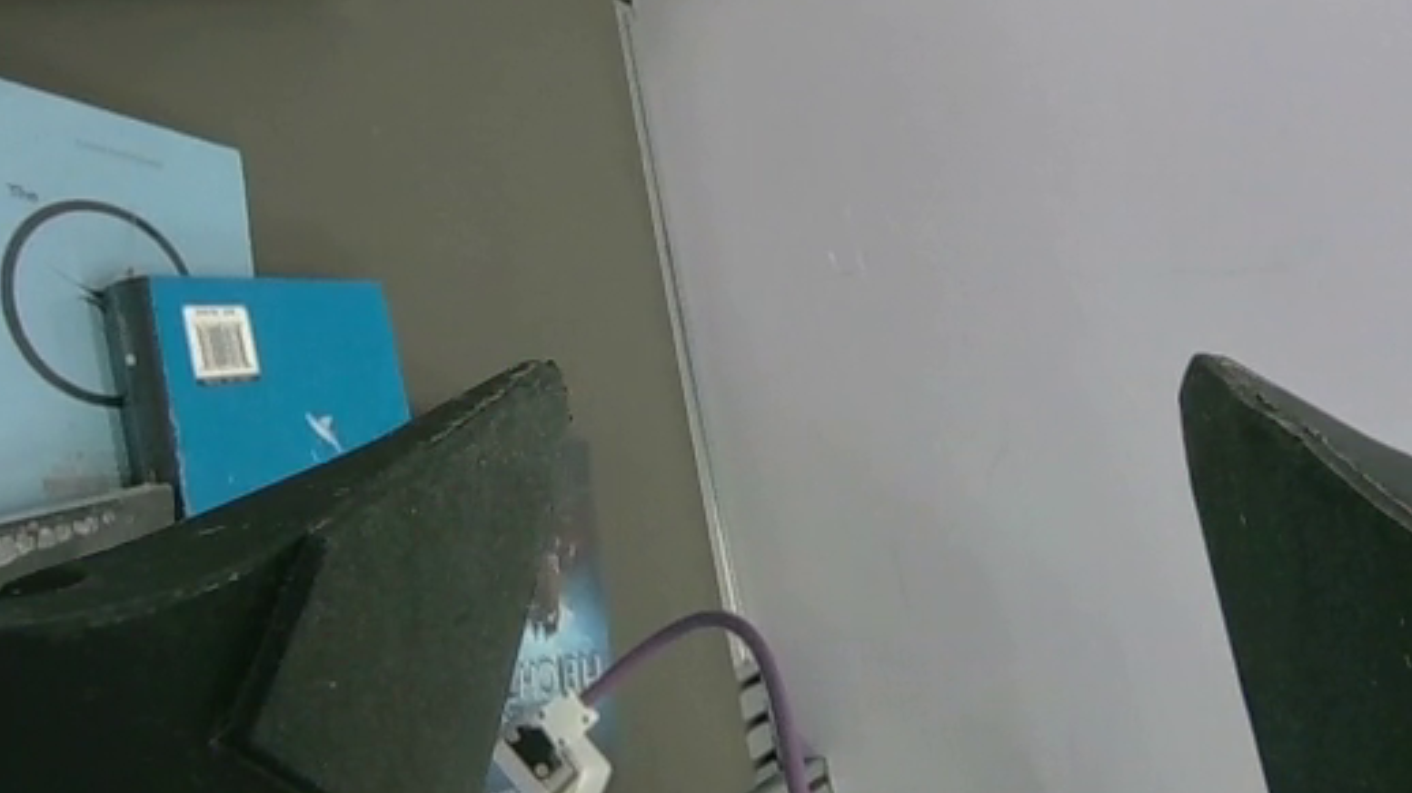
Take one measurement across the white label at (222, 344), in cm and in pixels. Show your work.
Physical size ≈ 3.1 cm
Opposite edges: (215, 306), (228, 376)
Size in the image = √((228 - 215)² + (376 - 306)²) = 71 px
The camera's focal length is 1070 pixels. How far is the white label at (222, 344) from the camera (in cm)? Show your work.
Depth = focal length · physical size / size in the image = 1070 · 3.1 / 71 = 46.7 cm
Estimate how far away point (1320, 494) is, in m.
0.102
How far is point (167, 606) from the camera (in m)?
0.067
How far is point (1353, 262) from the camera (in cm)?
74.0
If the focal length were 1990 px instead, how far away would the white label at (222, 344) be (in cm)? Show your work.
Depth = focal length · physical size / size in the image = 1990 · 3.1 / 71 = 86.9 cm
